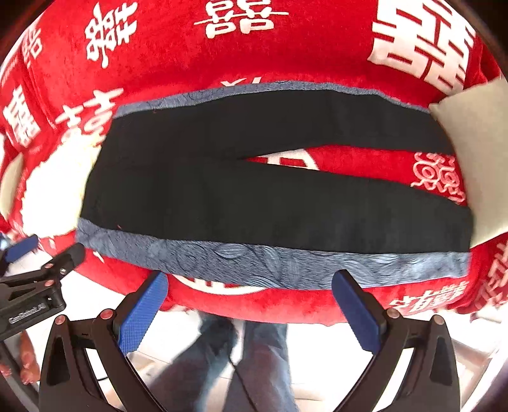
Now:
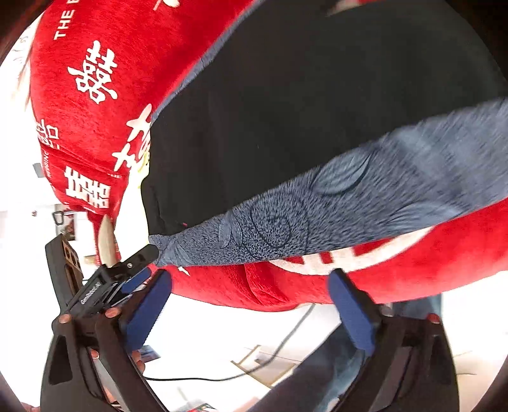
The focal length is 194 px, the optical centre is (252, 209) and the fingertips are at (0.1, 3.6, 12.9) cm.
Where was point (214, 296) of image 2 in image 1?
[116, 282]
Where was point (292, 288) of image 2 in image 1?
[180, 294]
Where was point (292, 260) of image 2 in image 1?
[188, 278]
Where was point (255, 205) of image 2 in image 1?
[181, 245]
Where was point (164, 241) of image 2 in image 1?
[93, 229]
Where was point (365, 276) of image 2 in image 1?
[226, 298]
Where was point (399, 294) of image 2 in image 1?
[243, 314]
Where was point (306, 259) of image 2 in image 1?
[197, 281]
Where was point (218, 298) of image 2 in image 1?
[119, 284]
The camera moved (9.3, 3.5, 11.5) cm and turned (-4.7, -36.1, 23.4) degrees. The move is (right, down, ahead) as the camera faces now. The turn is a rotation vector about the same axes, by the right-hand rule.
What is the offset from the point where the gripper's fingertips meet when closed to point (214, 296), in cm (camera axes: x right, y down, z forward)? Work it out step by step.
Match in image 1: (116, 282)
Lens distortion: too large to triangulate
Depth by eye ~ 29.1 cm
Right of the camera ~ -6.1 cm
Down from the camera ~ 14.3 cm
From the fingertips = (right, down, depth) - fingertips = (-6.1, 14.3, 29.1) - (0.1, 3.6, 12.9) = (-6.2, 10.7, 16.2) cm
Is that point where the fingertips would close? no
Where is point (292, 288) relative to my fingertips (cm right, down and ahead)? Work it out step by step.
Match in image 1: (180, 294)
Lens distortion: too large to triangulate
Depth by eye ~ 19.7 cm
Right of the camera ~ 4.4 cm
Down from the camera ~ 8.8 cm
From the fingertips = (right, down, depth) - fingertips = (4.4, 8.8, 19.7) - (0.1, 3.6, 12.9) = (4.3, 5.2, 6.8) cm
Is that point where the fingertips would close? no
